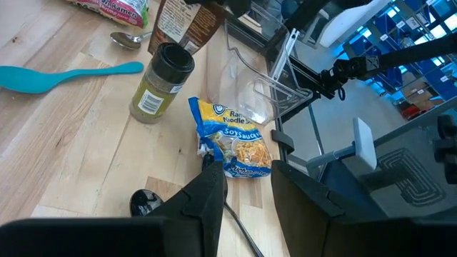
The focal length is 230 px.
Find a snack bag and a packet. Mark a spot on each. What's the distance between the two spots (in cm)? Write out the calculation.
Snack bag: pixel (229, 134), depth ≈ 33.1 cm
Packet: pixel (127, 11), depth ≈ 36.2 cm
Offset in the image plane ≈ 25.3 cm
Depth offset = 36.2 − 33.1 = 3.1 cm
Total distance = √(offset in the image plane² + depth offset²) = √(25.3² + 3.1²) = 25.5 cm
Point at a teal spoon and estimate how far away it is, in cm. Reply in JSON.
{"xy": [21, 79], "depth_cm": 24.1}
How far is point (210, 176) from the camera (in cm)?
8.5
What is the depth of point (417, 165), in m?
1.047
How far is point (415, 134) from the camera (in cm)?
100.2
